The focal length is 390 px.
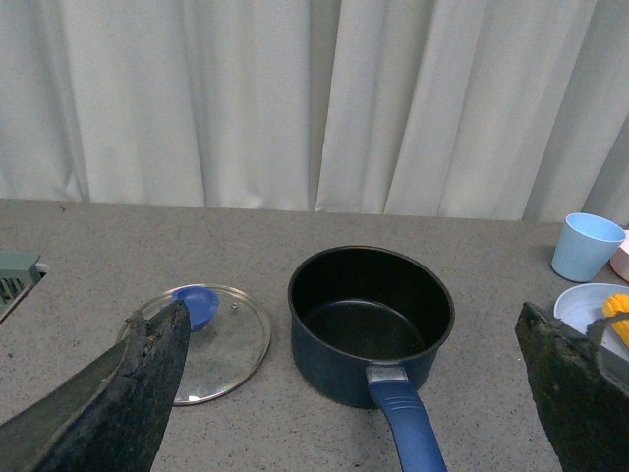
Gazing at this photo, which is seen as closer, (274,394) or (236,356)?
(274,394)

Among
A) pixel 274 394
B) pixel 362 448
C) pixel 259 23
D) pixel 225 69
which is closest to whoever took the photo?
pixel 362 448

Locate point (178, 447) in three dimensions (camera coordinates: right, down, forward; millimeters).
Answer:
(-120, 181, 343)

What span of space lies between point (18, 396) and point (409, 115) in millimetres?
595

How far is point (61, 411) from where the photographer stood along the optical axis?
63 mm

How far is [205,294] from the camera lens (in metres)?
0.43

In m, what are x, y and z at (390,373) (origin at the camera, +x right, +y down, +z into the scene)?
(0.065, 0.111, 0.333)

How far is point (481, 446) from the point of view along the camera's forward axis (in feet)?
1.18

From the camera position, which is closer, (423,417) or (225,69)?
(423,417)

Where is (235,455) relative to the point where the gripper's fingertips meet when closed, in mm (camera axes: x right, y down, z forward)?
(-79, 168, 239)

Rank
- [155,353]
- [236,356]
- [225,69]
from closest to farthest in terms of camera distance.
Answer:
[155,353]
[236,356]
[225,69]

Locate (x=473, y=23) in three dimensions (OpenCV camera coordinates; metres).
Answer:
(0.219, -0.302, 0.535)

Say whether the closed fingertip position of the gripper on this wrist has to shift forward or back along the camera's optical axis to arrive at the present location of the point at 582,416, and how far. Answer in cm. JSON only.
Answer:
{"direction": "back", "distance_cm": 2.5}

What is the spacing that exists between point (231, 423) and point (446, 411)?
0.21 meters

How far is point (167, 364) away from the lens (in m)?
0.09

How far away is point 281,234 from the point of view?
63.9 centimetres

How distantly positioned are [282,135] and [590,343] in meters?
0.58

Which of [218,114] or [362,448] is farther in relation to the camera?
[218,114]

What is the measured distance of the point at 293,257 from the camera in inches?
23.20

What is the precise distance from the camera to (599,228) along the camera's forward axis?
583 millimetres

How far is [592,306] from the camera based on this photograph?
0.52 metres

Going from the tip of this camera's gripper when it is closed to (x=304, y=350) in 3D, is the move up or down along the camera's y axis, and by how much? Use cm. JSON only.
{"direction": "down", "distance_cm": 8.6}

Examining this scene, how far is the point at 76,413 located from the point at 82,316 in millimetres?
476

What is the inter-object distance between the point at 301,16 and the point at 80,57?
0.32 meters

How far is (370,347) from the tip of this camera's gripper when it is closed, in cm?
36.5

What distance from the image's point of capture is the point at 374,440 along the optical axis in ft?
1.18

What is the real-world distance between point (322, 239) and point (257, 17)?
332 mm
